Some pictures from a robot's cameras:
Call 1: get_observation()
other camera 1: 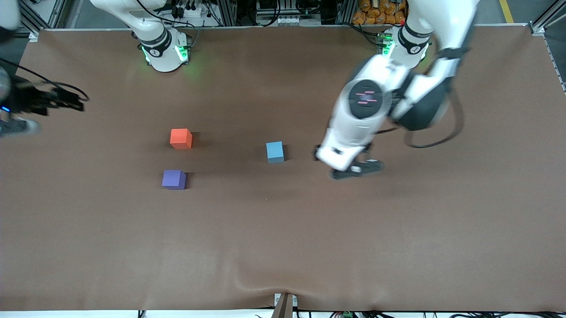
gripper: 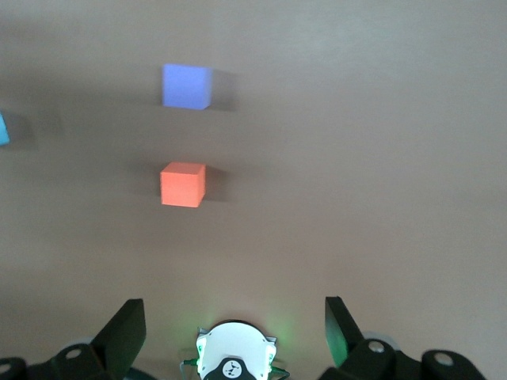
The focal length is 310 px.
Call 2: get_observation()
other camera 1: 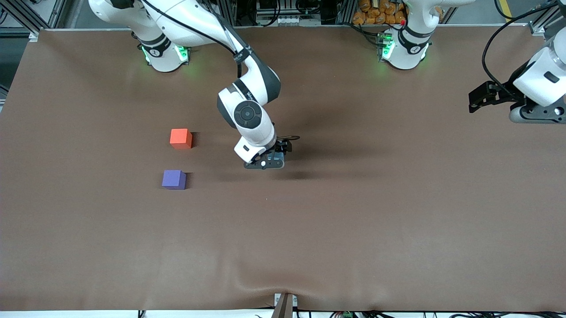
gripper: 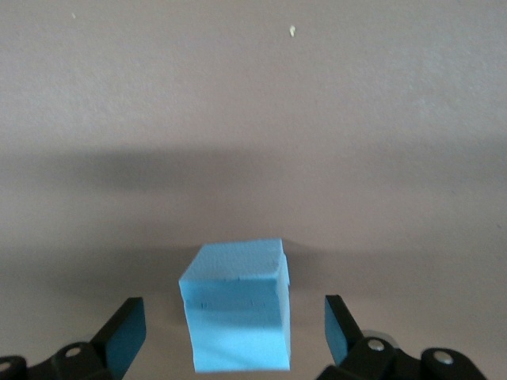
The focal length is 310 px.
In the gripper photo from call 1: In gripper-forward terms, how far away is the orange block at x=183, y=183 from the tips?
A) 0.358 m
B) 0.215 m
A) 0.358 m
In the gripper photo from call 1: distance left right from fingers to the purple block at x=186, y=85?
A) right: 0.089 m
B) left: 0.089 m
B) left: 0.089 m
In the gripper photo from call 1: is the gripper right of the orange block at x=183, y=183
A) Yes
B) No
A) Yes
